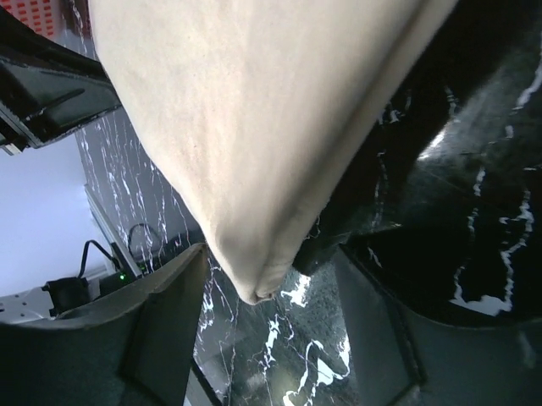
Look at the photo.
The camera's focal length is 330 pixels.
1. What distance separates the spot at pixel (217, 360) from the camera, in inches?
It's roughly 14.5 in from the lens.
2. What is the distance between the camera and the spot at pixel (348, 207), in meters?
0.141 m, roughly.
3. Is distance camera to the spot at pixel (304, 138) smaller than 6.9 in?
yes
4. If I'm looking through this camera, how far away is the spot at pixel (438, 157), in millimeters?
Somewhere near 104 mm.
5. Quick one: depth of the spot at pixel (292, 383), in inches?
Around 9.2 in.
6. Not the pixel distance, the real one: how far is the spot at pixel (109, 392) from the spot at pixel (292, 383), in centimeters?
Roughly 19.9 cm.
